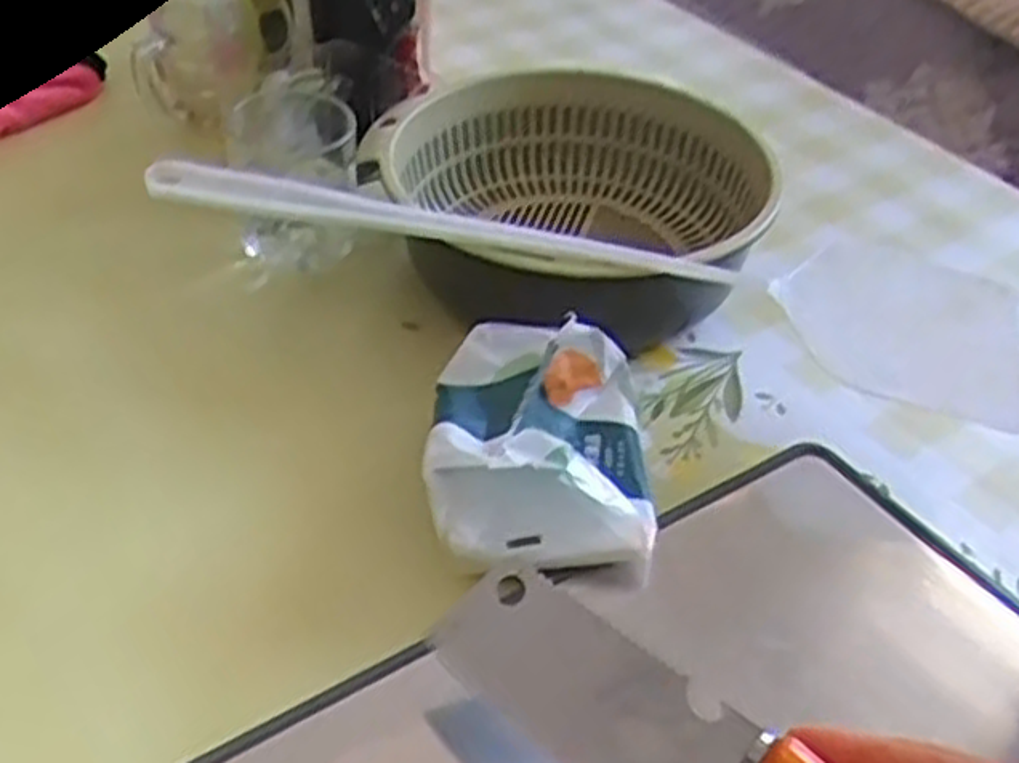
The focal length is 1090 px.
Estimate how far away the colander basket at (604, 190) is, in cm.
63.6
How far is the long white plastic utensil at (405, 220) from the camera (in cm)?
55.5
